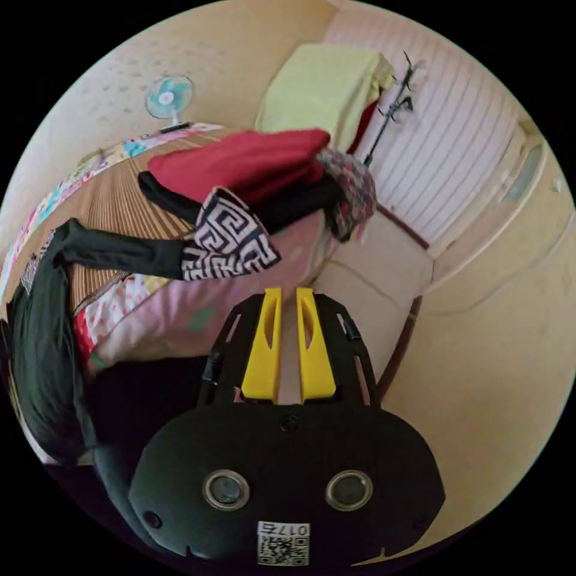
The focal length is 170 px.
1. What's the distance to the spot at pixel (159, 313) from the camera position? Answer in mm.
212 mm
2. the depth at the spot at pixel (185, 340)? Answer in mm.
315 mm
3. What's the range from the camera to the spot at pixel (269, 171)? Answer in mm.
219 mm
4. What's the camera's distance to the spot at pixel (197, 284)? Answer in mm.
247 mm
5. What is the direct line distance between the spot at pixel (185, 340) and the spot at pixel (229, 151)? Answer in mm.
365 mm
